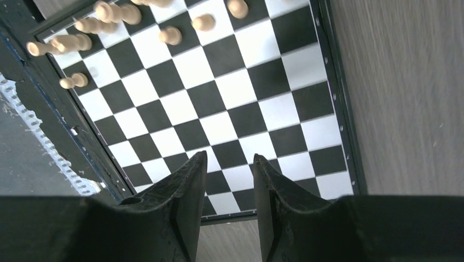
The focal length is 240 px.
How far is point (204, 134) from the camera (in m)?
0.280
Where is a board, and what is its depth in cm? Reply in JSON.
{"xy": [226, 94], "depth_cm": 25.3}
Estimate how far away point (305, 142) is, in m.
0.259
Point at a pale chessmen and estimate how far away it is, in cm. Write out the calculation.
Position in the image: (203, 23)
Endpoints: (191, 22), (215, 22)
Apparent size = 215 - 191 = 24 px
Actual size: about 2.2 cm
Depth = focal length * actual size / apparent size = 240 * 2.2 / 24 = 22.0 cm
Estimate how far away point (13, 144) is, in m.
0.378
